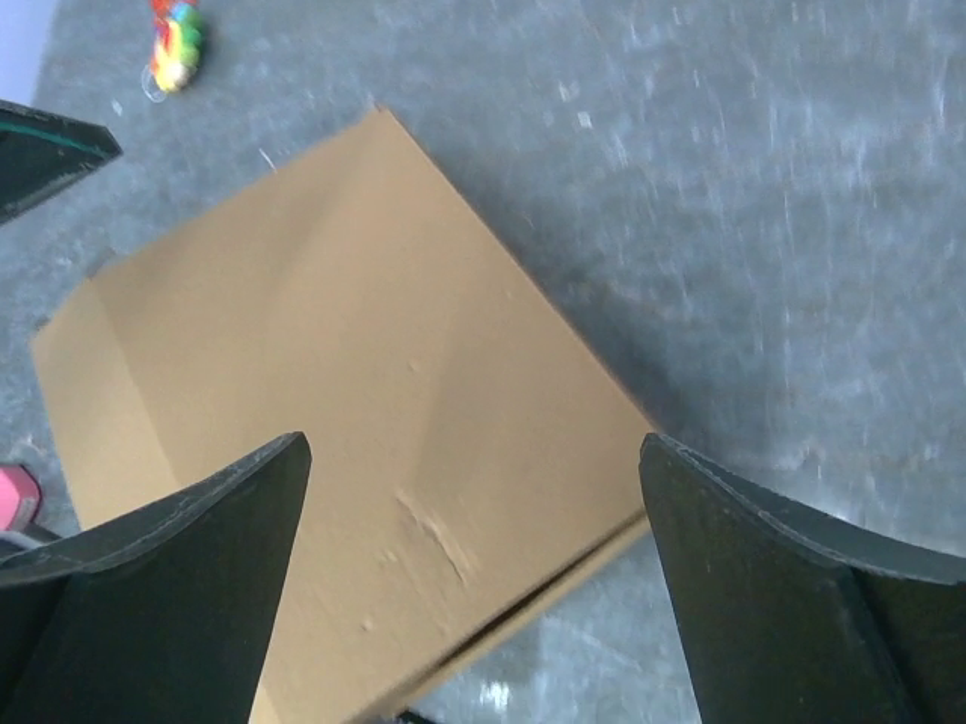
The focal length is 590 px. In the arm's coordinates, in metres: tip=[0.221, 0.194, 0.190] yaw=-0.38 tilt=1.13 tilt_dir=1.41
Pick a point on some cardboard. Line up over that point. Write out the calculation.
Cardboard: at (340, 305)
Where the gripper would land: (580, 463)
Gap right in the image ≈ -0.106 m
Gap up in the image ≈ 0.075 m
Image right, in the arm's axes = (cos(yaw), sin(yaw)) = (cos(-0.38), sin(-0.38)) = (0.929, -0.371)
Image up, in the arm's axes = (-sin(yaw), cos(yaw)) = (0.371, 0.929)
Move = gap right * image right + gap up * image up = -0.106 * (0.929, -0.371) + 0.075 * (0.371, 0.929) = (-0.071, 0.109) m
New position = tip + move = (0.221, 0.194) + (-0.071, 0.109) = (0.150, 0.303) m
Distance to move = sqrt((-0.071)^2 + 0.109^2) = 0.130 m
Already lined up (within 0.02 m)? 0.130 >= 0.02, so no
